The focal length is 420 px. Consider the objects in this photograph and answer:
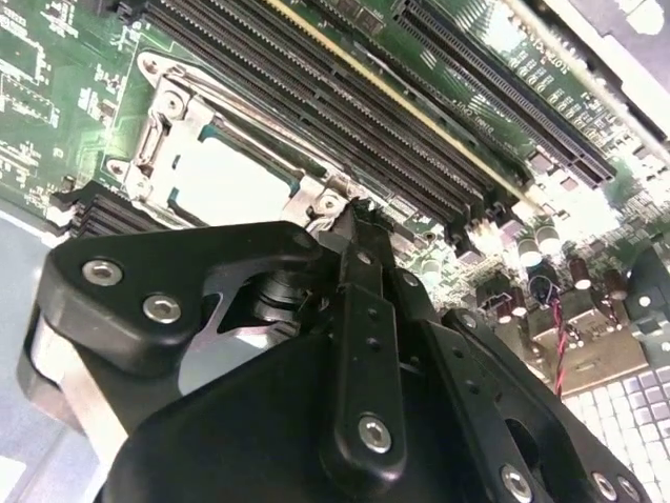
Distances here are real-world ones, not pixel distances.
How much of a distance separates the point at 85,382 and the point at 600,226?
6.87 inches

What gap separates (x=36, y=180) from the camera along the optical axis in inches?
7.70

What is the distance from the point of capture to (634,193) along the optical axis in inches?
5.88

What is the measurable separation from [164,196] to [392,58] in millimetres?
111

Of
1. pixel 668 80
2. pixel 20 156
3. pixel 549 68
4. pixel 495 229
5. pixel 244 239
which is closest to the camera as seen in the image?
pixel 668 80

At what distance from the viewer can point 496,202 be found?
0.147m

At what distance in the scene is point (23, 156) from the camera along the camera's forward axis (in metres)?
0.186

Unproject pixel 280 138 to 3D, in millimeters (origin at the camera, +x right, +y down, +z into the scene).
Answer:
(-21, -42, 156)

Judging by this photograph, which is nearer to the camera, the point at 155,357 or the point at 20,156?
the point at 155,357

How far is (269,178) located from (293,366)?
10.1 centimetres

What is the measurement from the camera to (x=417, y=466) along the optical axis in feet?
0.221

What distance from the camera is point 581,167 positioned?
0.136 metres

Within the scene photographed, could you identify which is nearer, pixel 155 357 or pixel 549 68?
pixel 155 357

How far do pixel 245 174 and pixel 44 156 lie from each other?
99 millimetres

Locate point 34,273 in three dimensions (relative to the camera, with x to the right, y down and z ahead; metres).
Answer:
(-0.147, 0.011, 0.201)

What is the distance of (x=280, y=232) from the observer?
4.34 inches

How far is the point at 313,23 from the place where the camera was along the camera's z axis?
0.408 feet

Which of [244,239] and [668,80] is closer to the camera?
[668,80]

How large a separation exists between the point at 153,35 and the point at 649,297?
0.686 ft

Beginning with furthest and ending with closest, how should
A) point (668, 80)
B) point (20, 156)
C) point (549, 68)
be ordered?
point (20, 156)
point (549, 68)
point (668, 80)

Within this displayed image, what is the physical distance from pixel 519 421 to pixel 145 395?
7.7 centimetres

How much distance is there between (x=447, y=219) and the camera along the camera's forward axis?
16.6 cm

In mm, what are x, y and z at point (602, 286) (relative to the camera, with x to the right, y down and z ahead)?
(113, 15, 176)
